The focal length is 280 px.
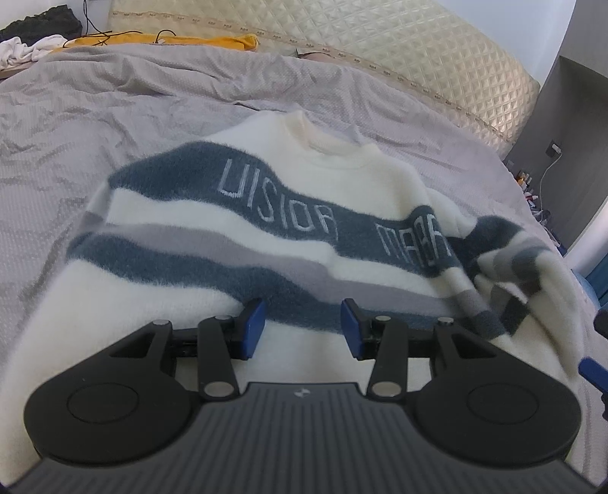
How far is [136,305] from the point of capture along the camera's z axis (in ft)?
0.38

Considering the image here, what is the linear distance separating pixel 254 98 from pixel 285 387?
2.085ft

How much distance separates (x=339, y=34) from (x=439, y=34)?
1.269 ft

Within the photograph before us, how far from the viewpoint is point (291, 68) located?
583 mm

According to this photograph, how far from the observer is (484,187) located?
707mm

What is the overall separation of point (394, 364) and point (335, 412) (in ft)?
0.08

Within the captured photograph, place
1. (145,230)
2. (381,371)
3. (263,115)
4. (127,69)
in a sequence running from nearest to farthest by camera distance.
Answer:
(381,371) → (145,230) → (263,115) → (127,69)

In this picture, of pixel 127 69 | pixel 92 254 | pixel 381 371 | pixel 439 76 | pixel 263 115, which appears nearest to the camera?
pixel 381 371

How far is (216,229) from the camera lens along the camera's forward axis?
19.3 centimetres

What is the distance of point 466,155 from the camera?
728 mm

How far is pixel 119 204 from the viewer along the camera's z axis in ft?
0.58

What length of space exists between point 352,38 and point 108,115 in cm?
81.3

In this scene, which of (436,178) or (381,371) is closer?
(381,371)

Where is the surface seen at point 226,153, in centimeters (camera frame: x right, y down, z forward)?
(-7.5, -8.1, 25.8)

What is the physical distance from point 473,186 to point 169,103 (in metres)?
0.76

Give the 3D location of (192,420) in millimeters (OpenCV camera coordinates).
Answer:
(-24, 39, 48)

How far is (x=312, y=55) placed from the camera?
784mm

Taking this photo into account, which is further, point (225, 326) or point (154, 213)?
point (154, 213)

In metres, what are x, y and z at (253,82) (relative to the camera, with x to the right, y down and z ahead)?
(-0.118, -0.356, 0.573)

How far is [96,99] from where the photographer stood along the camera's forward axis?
37.6 centimetres

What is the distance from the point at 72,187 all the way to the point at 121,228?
16.6 cm

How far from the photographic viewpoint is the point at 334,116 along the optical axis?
2.027ft

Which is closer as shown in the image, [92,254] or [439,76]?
[92,254]
